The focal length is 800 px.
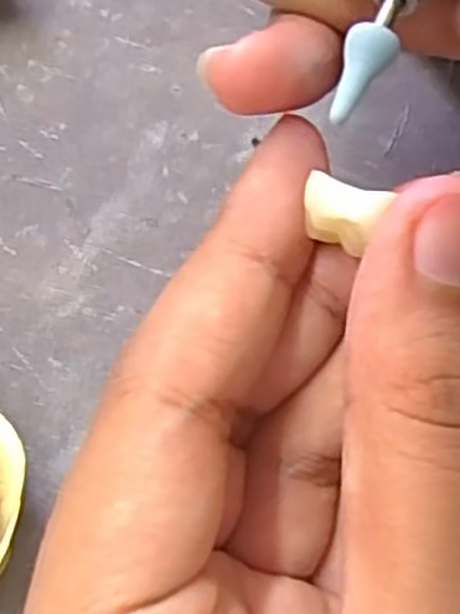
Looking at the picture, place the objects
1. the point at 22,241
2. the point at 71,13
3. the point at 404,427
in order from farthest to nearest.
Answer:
1. the point at 71,13
2. the point at 22,241
3. the point at 404,427

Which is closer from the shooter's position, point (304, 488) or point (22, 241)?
point (304, 488)

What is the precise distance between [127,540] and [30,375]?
0.293ft

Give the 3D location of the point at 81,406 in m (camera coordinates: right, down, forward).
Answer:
(-0.032, 0.021, 0.168)

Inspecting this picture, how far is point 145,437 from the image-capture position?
0.090 metres

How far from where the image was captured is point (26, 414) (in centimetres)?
16.6

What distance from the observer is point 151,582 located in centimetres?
8.6

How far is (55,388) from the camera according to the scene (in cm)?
16.9

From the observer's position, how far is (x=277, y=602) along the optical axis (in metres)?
0.109

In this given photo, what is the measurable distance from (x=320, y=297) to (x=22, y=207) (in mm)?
100

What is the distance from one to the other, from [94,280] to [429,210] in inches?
4.05

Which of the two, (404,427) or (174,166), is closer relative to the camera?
(404,427)

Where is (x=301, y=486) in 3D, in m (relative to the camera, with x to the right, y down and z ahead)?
(0.010, 0.025, 0.113)

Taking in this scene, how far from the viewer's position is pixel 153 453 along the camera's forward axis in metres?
0.090

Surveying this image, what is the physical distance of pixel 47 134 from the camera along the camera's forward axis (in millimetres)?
193

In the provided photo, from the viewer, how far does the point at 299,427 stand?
11.2 cm

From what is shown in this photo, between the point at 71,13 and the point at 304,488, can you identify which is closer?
the point at 304,488

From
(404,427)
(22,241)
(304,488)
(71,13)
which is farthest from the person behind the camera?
(71,13)

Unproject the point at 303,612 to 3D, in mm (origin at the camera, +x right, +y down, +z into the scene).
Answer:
(9, 40, 109)

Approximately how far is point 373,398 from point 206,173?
11.4cm

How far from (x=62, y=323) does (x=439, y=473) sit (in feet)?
0.349

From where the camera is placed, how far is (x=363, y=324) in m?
0.093
